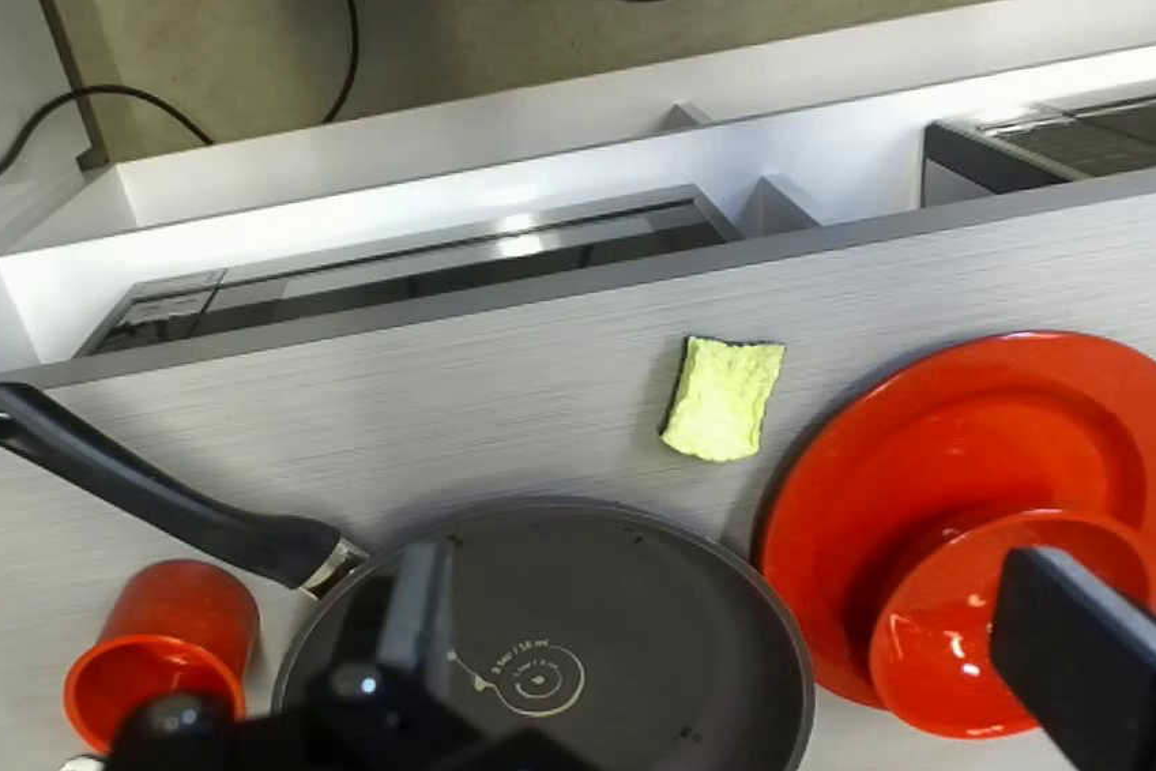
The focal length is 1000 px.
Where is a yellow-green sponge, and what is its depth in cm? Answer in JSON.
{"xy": [723, 399], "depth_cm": 53.0}
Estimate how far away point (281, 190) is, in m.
1.312
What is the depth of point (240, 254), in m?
0.968
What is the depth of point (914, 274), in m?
0.512
